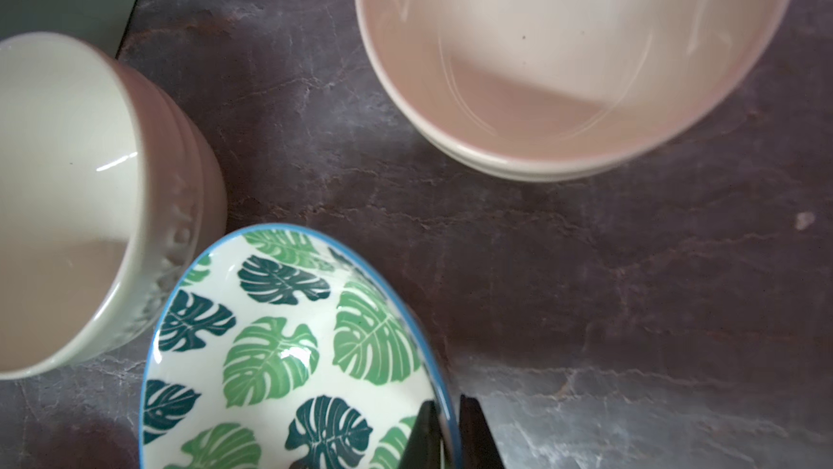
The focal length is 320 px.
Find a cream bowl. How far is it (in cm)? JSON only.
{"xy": [549, 63], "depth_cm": 14.0}
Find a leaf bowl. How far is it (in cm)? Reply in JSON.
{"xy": [293, 375], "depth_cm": 14.0}
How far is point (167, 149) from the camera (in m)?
0.110
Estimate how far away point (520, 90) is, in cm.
14.1
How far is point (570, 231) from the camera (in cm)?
13.9
